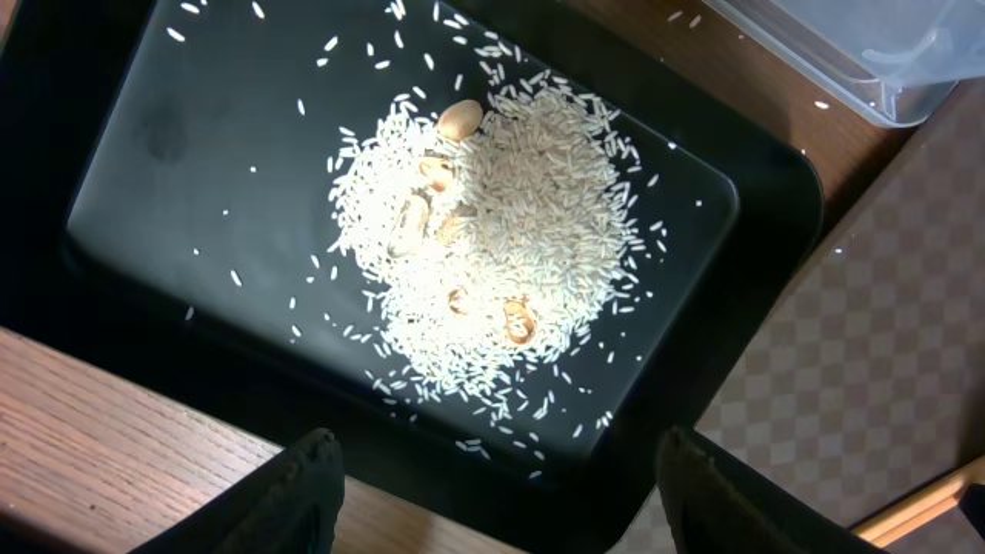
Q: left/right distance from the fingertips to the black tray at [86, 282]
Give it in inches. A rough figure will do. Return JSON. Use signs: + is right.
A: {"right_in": -7}
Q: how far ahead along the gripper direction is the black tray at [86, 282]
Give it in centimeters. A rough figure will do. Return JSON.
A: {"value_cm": 11}
